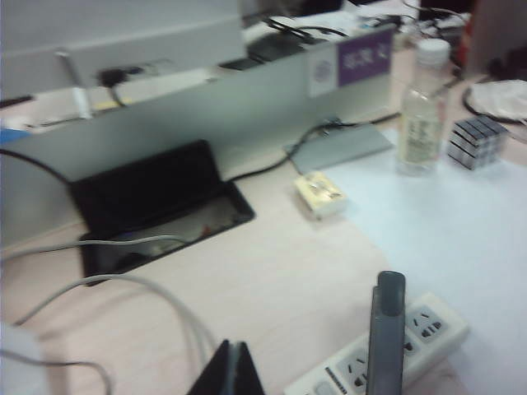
gripper advance to level with the power strip located at 431,322 (centimetres): 21
the power strip located at 431,322 left-right relation to gripper: right
